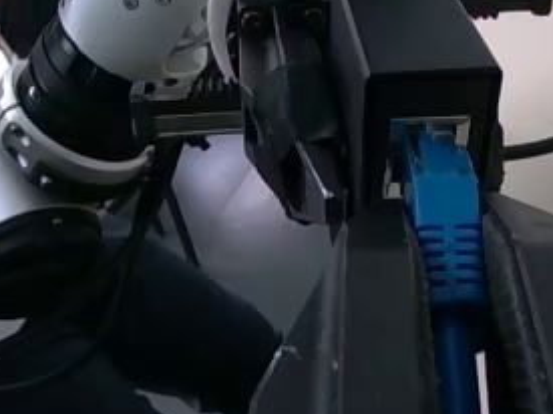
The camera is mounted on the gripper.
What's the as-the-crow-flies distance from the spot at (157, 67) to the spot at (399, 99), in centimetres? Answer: 19
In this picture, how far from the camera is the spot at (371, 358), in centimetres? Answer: 7
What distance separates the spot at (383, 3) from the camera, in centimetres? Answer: 13
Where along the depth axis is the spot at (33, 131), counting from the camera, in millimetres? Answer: 309
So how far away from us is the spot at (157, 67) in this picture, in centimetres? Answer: 29
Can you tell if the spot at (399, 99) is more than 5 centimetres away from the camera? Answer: yes
